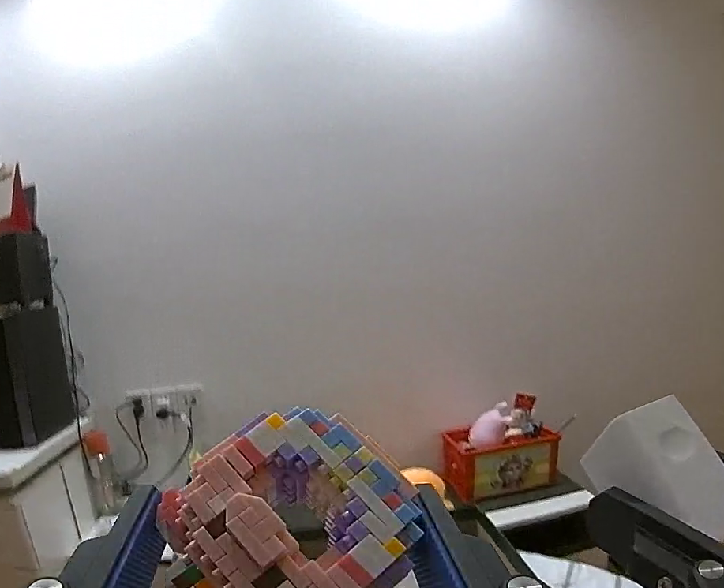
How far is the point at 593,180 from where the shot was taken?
5.207 ft

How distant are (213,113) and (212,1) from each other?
44.9 cm

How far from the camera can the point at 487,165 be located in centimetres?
151.7

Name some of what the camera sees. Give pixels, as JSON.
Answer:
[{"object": "block model", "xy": [284, 543]}]

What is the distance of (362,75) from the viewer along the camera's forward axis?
145.9cm

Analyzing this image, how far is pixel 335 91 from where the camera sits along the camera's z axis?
1443 mm

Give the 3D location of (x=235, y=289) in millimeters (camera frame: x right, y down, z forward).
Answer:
(-364, -17, 1381)

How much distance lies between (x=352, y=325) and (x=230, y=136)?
0.680m

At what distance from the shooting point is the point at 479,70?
60.07 inches

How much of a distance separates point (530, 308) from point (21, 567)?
1.620 meters

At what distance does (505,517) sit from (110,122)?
5.363 ft

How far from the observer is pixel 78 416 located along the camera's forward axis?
1242mm

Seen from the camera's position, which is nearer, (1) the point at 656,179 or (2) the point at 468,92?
(2) the point at 468,92

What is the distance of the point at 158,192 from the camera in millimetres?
1350

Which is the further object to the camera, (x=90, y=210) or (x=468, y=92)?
(x=468, y=92)

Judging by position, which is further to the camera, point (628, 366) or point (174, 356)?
point (628, 366)

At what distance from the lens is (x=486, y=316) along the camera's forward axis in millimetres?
1503

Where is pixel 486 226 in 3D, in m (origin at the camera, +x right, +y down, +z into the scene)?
(0.399, -0.219, 1.510)
